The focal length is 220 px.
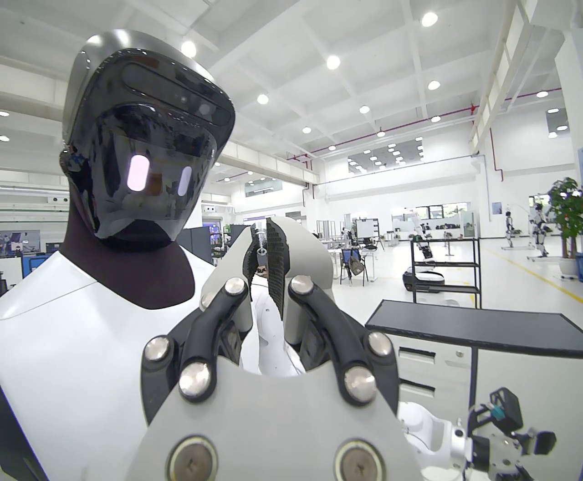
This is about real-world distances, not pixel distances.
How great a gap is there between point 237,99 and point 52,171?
5.06 metres

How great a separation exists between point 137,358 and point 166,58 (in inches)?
10.41

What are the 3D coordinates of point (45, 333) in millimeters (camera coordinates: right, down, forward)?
(-200, 86, 175)

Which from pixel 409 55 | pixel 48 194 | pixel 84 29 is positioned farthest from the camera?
pixel 48 194

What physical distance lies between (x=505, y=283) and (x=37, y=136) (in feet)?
31.17

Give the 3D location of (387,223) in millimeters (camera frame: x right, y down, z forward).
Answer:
(3204, -263, 6591)

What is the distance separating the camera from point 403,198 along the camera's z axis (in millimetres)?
6518

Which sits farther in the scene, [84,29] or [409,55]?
[409,55]

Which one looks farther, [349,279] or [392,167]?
[392,167]

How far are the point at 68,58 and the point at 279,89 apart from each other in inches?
143.75

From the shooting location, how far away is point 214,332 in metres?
0.07

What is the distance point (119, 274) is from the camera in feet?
0.78

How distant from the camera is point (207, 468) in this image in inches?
1.70

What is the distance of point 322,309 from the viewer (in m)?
0.08

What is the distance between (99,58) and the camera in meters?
0.17

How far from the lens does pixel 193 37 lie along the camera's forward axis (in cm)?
339.3

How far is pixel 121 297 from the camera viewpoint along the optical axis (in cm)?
22.2

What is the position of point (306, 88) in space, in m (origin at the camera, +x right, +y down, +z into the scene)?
(0.544, -3.105, 4.642)

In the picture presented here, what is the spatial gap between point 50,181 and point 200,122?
775.6 cm

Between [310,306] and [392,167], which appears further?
[392,167]

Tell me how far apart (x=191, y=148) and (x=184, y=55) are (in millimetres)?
90

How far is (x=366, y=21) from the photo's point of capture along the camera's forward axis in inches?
130.08

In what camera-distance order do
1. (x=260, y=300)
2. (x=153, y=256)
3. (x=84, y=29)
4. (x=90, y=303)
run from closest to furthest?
1. (x=90, y=303)
2. (x=153, y=256)
3. (x=260, y=300)
4. (x=84, y=29)
